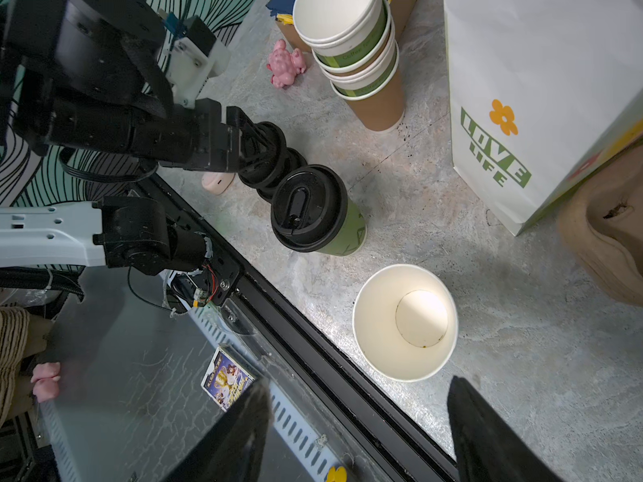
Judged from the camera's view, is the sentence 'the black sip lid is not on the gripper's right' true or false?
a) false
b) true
b) true
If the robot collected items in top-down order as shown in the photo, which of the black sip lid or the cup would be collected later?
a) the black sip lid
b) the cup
b) the cup
